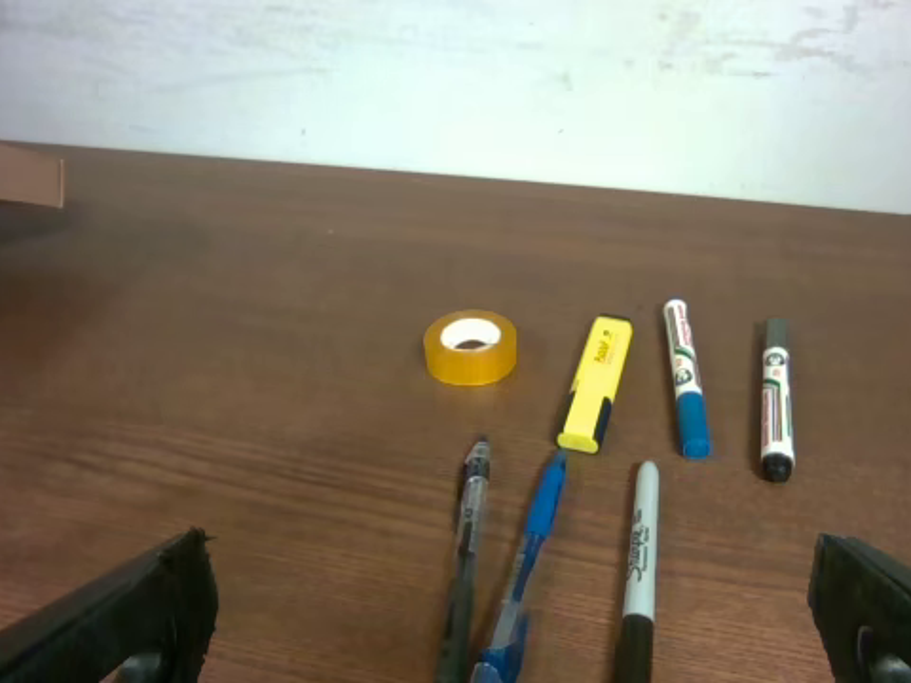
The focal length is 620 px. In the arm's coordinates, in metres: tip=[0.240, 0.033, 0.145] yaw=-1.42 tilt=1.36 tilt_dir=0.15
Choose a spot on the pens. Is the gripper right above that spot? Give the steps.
Pens: at (528, 558)
Spot straight below the gripper: below the picture
Gap right in the picture ~ 0.006 m
Gap up in the picture ~ 0.103 m
Picture right, in the arm's axes = (cos(yaw), sin(yaw)) = (cos(-1.42), sin(-1.42)) = (0.150, -0.989)
Picture up, in the arm's axes = (-sin(yaw), cos(yaw)) = (0.989, 0.150)
Move = gap right * picture right + gap up * picture up = 0.006 * (0.150, -0.989) + 0.103 * (0.989, 0.150) = (0.103, 0.010) m
New position = tip + move = (0.240, 0.033) + (0.103, 0.010) = (0.343, 0.043) m
Distance to move = sqrt(0.103**2 + 0.010**2) = 0.103 m
Lined up (within 0.02 m)? 0.103 >= 0.02, so no
